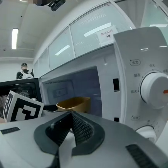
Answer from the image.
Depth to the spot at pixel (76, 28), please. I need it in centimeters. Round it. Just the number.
97
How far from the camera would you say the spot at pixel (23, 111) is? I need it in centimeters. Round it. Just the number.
7
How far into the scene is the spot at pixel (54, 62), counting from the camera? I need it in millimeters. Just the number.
1496
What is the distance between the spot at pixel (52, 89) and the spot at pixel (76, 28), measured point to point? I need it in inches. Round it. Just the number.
54
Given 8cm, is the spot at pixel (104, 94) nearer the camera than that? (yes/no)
no
